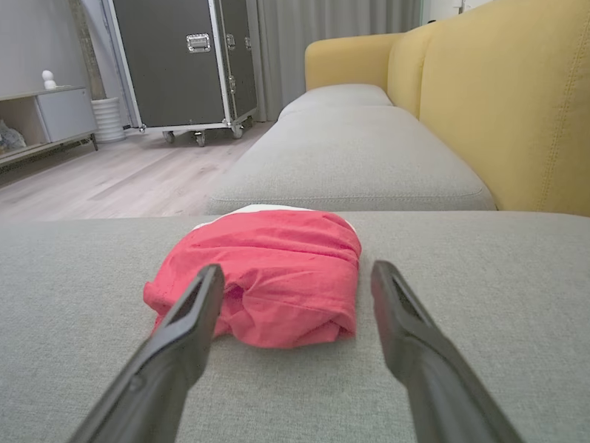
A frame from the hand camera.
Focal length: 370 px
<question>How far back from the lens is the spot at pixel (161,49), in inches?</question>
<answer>100.8</answer>
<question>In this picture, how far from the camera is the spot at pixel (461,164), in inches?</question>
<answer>29.9</answer>
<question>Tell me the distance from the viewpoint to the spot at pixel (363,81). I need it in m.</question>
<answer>2.729</answer>
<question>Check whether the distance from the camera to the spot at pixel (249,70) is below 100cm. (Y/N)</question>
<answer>N</answer>
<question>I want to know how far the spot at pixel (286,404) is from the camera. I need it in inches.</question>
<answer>8.4</answer>
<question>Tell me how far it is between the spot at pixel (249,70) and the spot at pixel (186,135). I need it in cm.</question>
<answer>79.6</answer>
